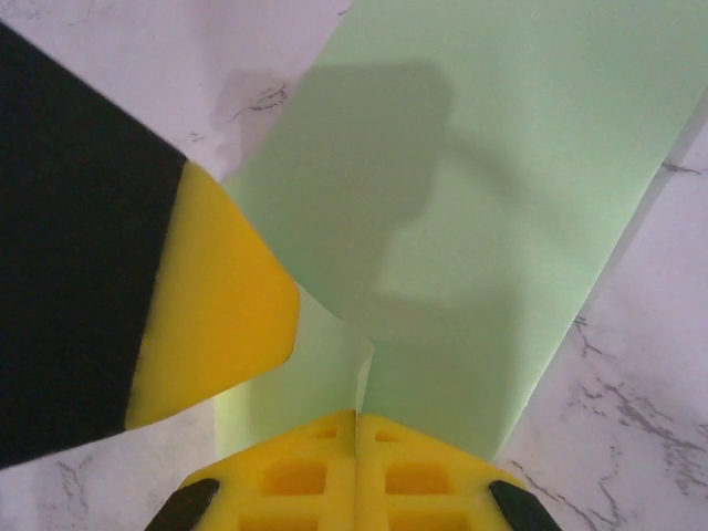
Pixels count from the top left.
Of pixel x=103, y=56 and pixel x=260, y=352, which has the smaller depth?
(A) pixel x=260, y=352 (B) pixel x=103, y=56
-> A
Which one is less deep in the scene, pixel x=607, y=485 or pixel x=315, y=169?
(A) pixel x=315, y=169 (B) pixel x=607, y=485
-> B
Tell me the distance between the camera and pixel x=253, y=157.
(A) 26.0 cm (B) 13.2 cm (C) 6.7 cm (D) 3.4 cm
-> B
